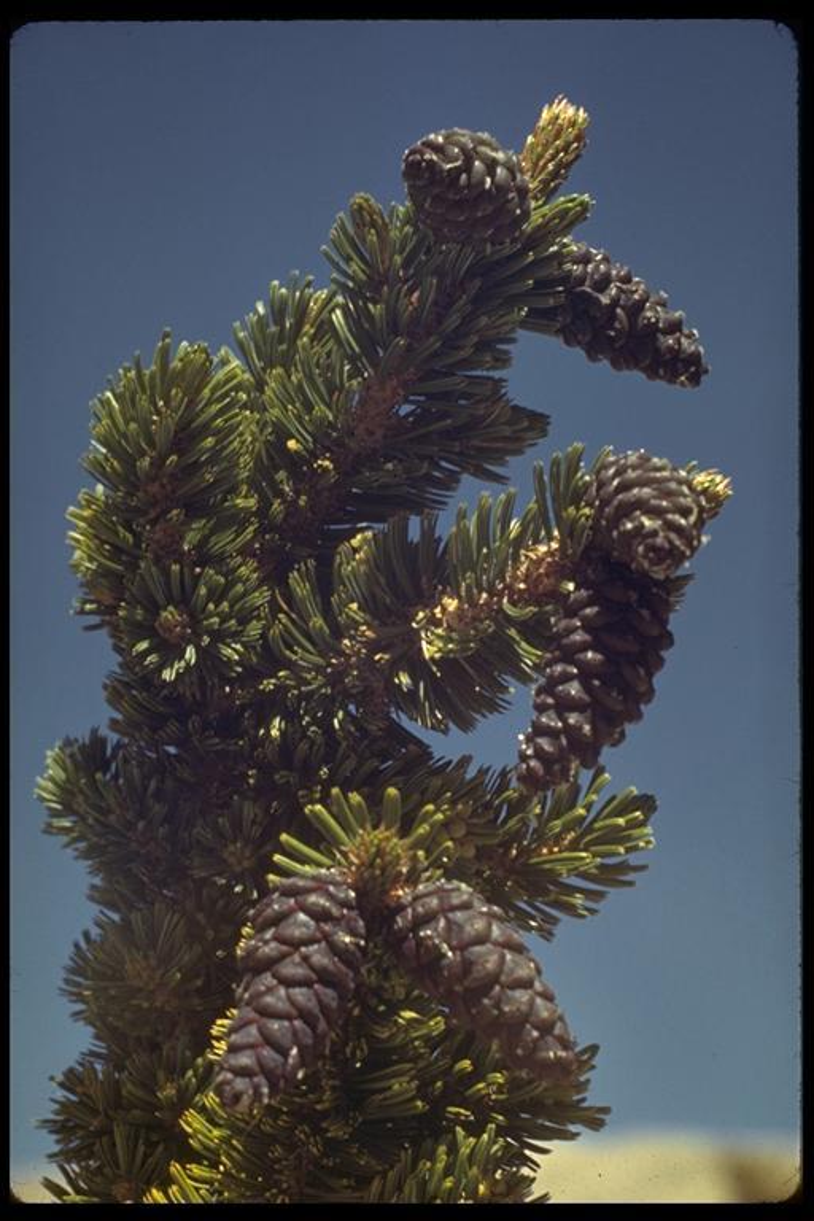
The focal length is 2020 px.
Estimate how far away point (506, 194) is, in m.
0.68
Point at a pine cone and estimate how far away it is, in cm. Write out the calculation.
Position in the image: (291, 984)
Endpoints: (244, 1108), (336, 870)
Span in the image = √((336 − 244)² + (1108 − 870)²) = 255 px
Real span ≈ 7.5 cm
Distance = focal length × real span ÷ span in the image = 2020 × 7.5 ÷ 255 = 59.4 cm
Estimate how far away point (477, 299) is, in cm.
71.4
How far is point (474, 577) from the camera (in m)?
0.69
